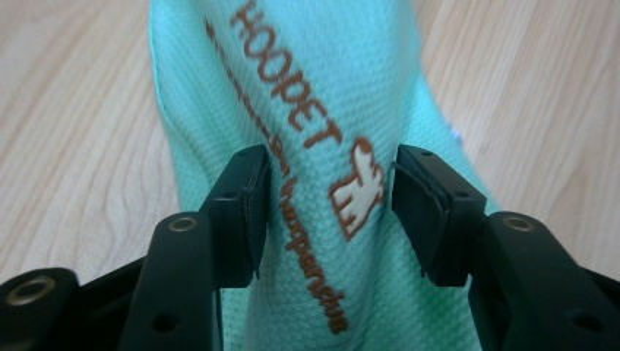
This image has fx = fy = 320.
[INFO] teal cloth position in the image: [322, 110]
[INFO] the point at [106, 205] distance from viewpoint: 119 millimetres
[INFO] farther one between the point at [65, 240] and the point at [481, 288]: The point at [65, 240]
